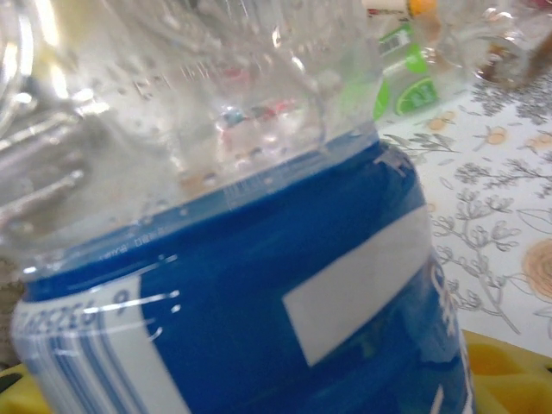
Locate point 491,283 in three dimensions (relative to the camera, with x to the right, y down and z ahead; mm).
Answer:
(141, 51, 220)

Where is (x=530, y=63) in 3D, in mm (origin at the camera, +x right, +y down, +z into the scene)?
(194, -110, 256)

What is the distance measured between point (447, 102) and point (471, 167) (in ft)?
0.222

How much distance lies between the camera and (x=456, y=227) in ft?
0.805

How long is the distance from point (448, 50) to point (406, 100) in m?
0.049

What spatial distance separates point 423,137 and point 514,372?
0.838ft

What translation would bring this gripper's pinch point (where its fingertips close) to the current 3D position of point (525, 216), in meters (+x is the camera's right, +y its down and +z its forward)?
(0.164, -0.029, 0.129)

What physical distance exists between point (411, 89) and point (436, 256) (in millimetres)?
133

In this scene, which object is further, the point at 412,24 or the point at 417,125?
the point at 417,125

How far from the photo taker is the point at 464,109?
275 mm

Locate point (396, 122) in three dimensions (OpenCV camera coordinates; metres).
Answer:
(0.108, -0.078, 0.308)

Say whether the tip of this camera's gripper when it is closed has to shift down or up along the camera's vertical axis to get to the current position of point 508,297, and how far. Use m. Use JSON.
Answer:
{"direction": "down", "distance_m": 0.022}

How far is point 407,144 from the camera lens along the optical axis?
0.964 ft

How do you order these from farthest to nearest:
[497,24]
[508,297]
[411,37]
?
[497,24], [411,37], [508,297]

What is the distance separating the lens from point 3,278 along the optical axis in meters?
0.637

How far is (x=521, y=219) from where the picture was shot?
0.732ft

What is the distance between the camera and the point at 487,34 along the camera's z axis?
0.284 metres

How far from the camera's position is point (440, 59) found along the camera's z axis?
0.259 m

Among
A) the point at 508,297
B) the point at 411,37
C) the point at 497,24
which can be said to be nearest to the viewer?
the point at 508,297

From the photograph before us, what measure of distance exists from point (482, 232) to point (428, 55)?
138 millimetres

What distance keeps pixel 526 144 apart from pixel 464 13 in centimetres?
13.3

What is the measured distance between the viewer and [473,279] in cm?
22.6

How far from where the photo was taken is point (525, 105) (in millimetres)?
248

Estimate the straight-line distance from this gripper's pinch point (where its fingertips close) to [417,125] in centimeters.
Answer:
25.8

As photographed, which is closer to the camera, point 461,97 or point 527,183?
point 527,183

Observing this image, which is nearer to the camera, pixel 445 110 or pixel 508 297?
pixel 508 297
